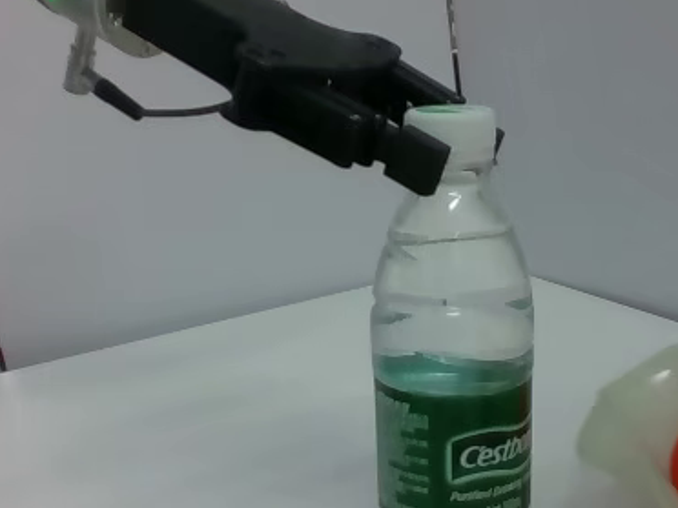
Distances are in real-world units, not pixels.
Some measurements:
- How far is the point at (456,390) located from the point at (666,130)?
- 15.0 inches
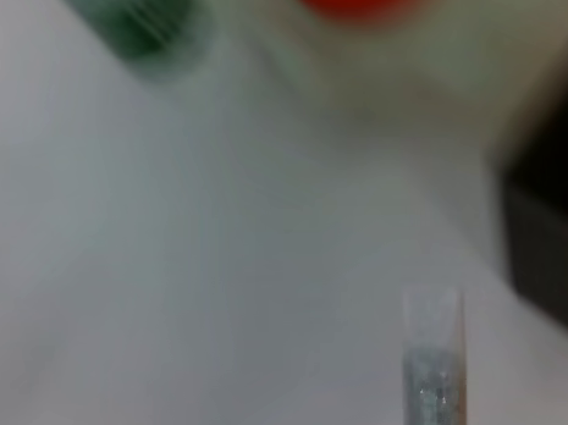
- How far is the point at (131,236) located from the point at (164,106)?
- 3.2 inches
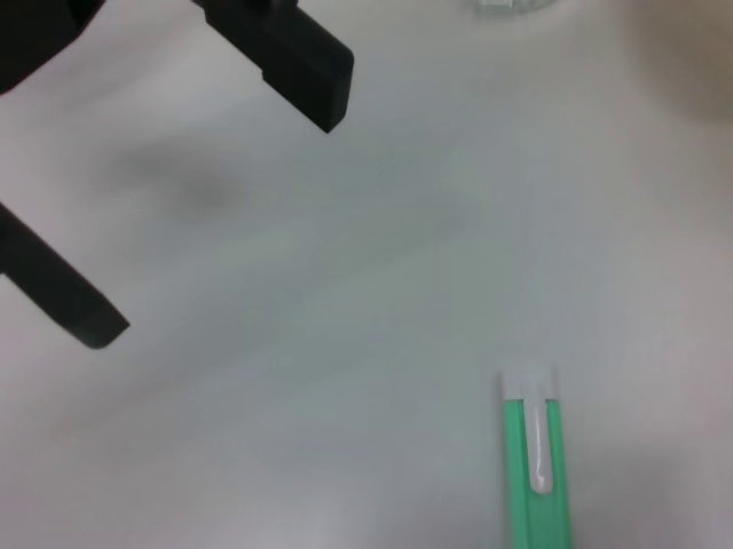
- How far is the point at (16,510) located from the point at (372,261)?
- 5.0 inches
